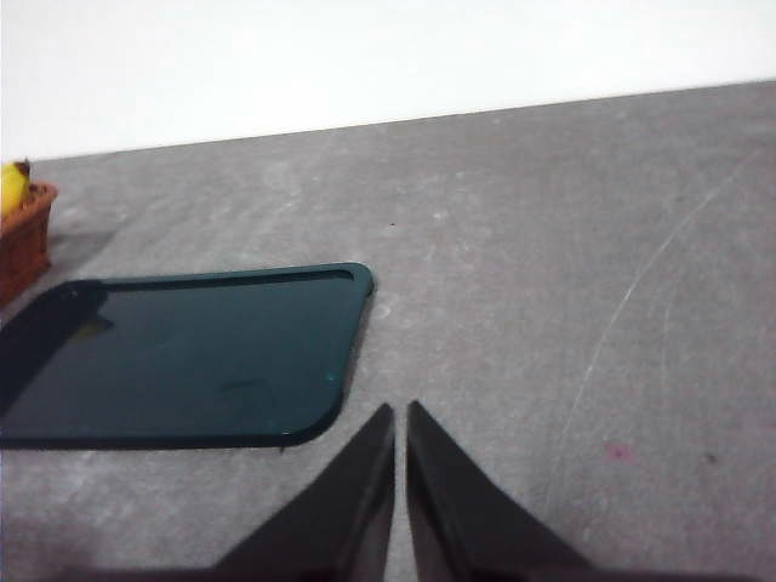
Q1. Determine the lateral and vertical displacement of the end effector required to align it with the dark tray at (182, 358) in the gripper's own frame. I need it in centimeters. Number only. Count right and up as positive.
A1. [-13.6, -9.3]

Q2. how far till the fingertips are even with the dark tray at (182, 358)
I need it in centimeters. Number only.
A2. 20.3

